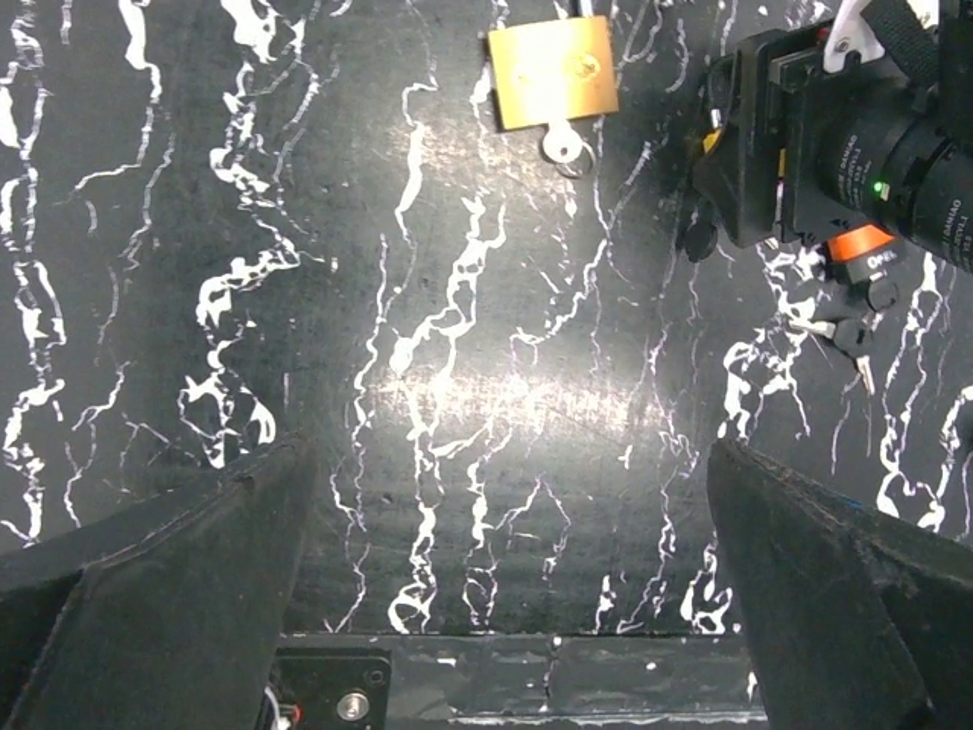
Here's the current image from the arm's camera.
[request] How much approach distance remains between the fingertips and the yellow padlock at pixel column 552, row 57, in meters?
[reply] 0.271 meters
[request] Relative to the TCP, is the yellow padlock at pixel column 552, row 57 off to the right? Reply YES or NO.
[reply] YES
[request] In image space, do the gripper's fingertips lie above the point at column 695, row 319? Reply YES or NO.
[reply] NO
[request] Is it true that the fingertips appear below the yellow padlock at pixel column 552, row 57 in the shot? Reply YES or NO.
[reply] YES
